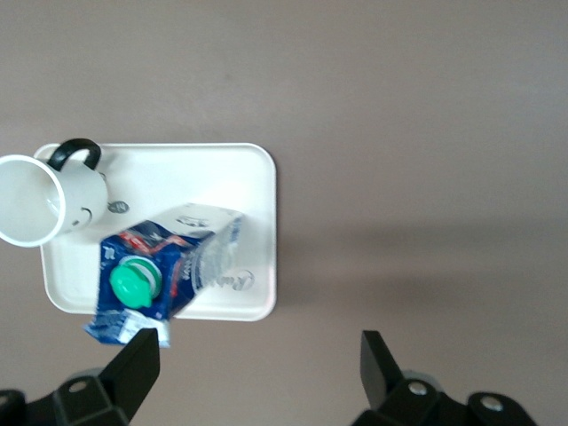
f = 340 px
how far is the hand from the cup seen at (x=40, y=200) at the finger tips
Use a full sentence.
Answer: The gap from the gripper tips to the cup seen at (x=40, y=200) is around 393 mm.
Lining up with the milk seen at (x=169, y=267) — what's the left/right and up/down move for the gripper? Use a full sentence.
Answer: Aligning the claw with the milk seen at (x=169, y=267) in the gripper's own frame takes 71 mm left and 13 mm up.
How far ahead of the fingertips is the tray seen at (x=240, y=177), measured along the gripper's pointing direction? Use a full sentence.
Answer: Along the tool axis, the tray seen at (x=240, y=177) sits beyond the tool tip by 262 mm.
Which way should you move, and how far in each direction, so you point directly at the tray seen at (x=240, y=177)? Use a full sentence.
Answer: Lining the jaws up with the tray seen at (x=240, y=177) requires a translation of 41 mm left and 74 mm up.
How far forward of the tool tip is the milk seen at (x=169, y=267), along the tool axis? Use a full sentence.
Answer: The gripper's remaining advance to be level with the milk seen at (x=169, y=267) is 82 mm.
